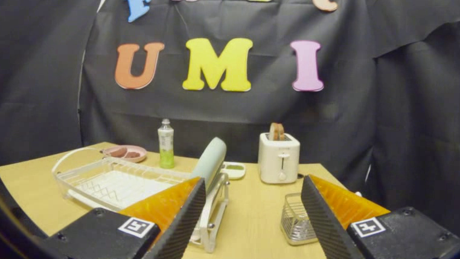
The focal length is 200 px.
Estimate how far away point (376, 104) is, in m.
0.900
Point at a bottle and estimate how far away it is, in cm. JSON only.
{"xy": [163, 132], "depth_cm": 66.5}
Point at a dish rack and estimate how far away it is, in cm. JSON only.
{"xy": [110, 183], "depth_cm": 39.0}
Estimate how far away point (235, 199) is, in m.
0.462
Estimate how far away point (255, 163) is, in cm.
91.5
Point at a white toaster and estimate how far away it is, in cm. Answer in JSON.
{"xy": [279, 151], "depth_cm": 59.3}
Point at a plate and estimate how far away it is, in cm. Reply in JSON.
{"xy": [123, 151], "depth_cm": 71.6}
